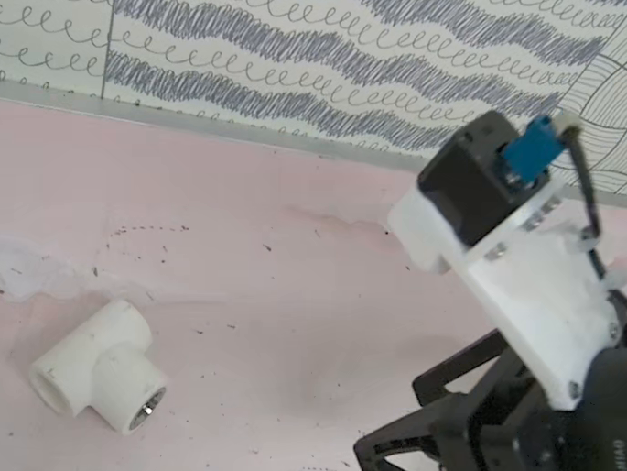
To grasp the white T-shaped fitting, the gripper must open about 0.058 m.
The white T-shaped fitting is at a depth of 0.323 m.
